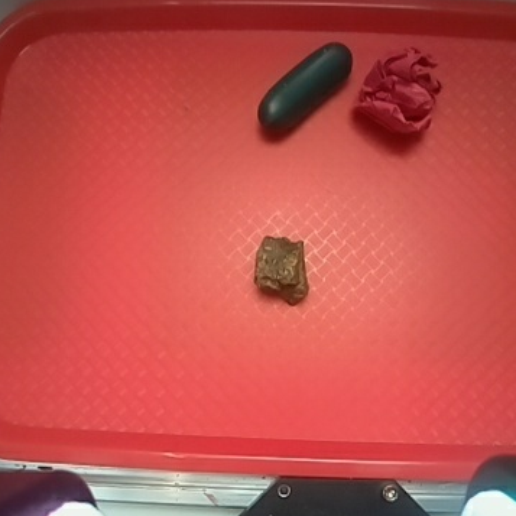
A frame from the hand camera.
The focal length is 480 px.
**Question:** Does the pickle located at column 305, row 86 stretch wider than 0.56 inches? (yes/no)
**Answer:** Yes

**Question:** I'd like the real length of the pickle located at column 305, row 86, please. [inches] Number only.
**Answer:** 2.9

